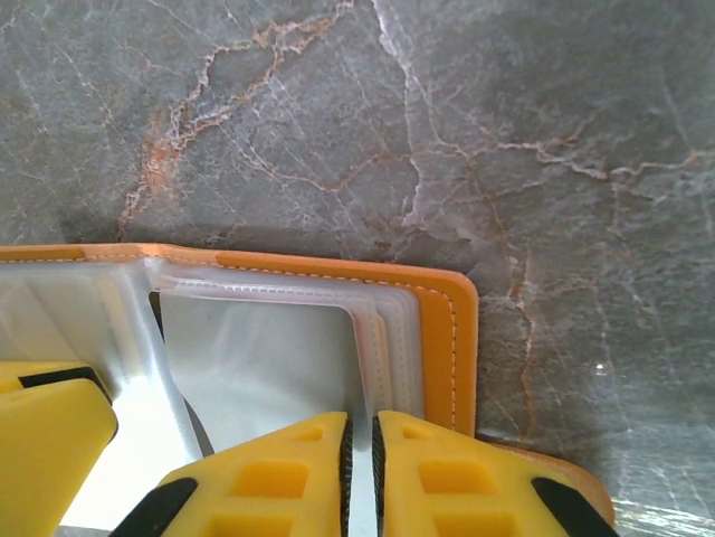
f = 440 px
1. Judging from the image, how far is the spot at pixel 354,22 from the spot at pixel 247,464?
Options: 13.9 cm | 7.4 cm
7.4 cm
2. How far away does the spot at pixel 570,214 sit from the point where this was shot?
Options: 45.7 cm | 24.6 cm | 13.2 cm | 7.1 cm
7.1 cm
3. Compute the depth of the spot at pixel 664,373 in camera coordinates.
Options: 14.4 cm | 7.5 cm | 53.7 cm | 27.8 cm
7.5 cm
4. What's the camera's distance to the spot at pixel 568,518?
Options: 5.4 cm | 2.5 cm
5.4 cm
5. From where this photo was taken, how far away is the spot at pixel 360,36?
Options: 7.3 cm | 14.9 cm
7.3 cm
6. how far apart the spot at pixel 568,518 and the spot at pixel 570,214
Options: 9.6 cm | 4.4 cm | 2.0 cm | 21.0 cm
4.4 cm
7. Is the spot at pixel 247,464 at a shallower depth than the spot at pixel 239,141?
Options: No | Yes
Yes
